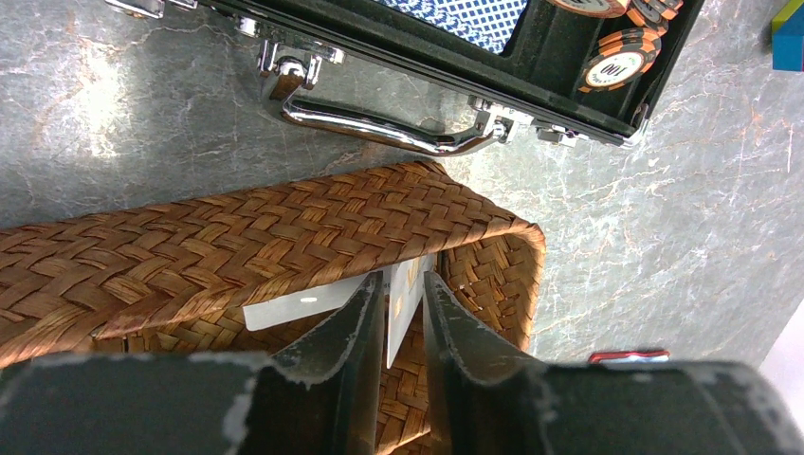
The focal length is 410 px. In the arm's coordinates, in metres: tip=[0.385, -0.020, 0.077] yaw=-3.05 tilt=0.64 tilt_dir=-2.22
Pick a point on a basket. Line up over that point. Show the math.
Basket: pixel (135, 280)
Where the gripper would land: (342, 216)
Offset right in the image ≈ -0.081 m
Offset up in the image ≈ 0.018 m, after correcting for the viewing angle (in raw pixels, the point is below the landing spot)
Image right, in the arm's axes = (cos(yaw), sin(yaw)) = (cos(-3.05), sin(-3.05)) = (-0.996, -0.091)
Image up, in the arm's axes = (-sin(yaw), cos(yaw)) = (0.091, -0.996)
Move = offset right · image right + offset up · image up = -0.081 · (-0.996, -0.091) + 0.018 · (0.091, -0.996) = (0.082, -0.011) m
Target = tip + move = (0.385, -0.020) + (0.082, -0.011) = (0.467, -0.031) m
Distance to move = √(0.082² + (-0.011)²) = 0.083 m
Lined up to begin with (within 0.02 m)? 0.083 ≥ 0.02, so no
